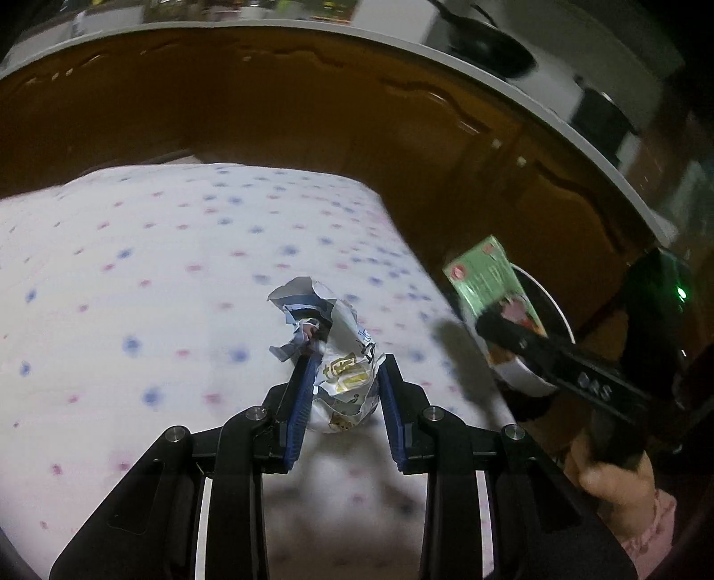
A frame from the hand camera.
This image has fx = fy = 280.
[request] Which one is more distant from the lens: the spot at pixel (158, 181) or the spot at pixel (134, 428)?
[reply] The spot at pixel (158, 181)
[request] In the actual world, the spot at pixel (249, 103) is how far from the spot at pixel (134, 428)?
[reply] 1.116 m
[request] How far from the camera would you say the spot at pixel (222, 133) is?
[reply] 1.003 m
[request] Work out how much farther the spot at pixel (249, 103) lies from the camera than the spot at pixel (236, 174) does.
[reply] 0.517 m
